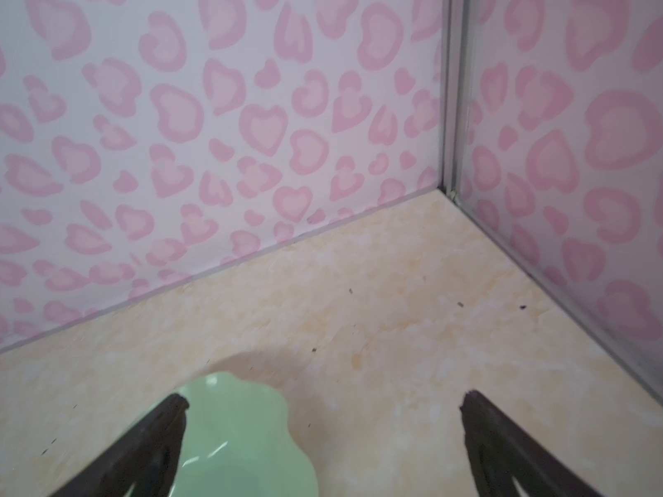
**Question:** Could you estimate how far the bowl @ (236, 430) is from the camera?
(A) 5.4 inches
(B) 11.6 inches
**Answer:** B

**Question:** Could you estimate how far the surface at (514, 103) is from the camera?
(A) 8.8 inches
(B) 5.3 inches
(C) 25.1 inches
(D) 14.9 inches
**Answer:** D

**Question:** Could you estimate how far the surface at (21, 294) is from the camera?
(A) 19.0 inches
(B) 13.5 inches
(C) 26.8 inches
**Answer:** A

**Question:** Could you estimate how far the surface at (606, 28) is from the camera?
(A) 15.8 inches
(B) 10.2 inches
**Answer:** B

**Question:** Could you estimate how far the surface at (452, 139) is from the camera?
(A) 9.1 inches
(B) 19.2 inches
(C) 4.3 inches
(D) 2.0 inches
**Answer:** B

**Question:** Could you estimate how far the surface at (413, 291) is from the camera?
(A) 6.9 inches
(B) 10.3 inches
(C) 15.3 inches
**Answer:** C

